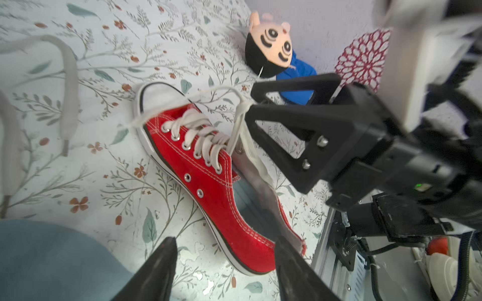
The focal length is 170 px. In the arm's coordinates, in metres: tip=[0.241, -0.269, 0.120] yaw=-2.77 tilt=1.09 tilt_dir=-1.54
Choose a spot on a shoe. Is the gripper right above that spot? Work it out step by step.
Shoe: pixel (226, 180)
Going straight down, the gripper lands at: (173, 248)
Gap right in the image ≈ 0.015 m
Gap up in the image ≈ 0.048 m
Image right, in the arm's axes = (cos(yaw), sin(yaw)) = (cos(-2.77), sin(-2.77)) = (-0.932, -0.363)
Image up, in the arm's axes = (-sin(yaw), cos(yaw)) = (0.363, -0.932)
Move = gap right × image right + gap up × image up = 0.015 × (-0.932, -0.363) + 0.048 × (0.363, -0.932) = (0.003, -0.050) m
Target = tip + move = (0.241, -0.269) + (0.003, -0.050) = (0.244, -0.319) m
Distance to move = √(0.003² + (-0.050)²) = 0.050 m
Lined up (within 0.02 m)? 0.050 ≥ 0.02, so no
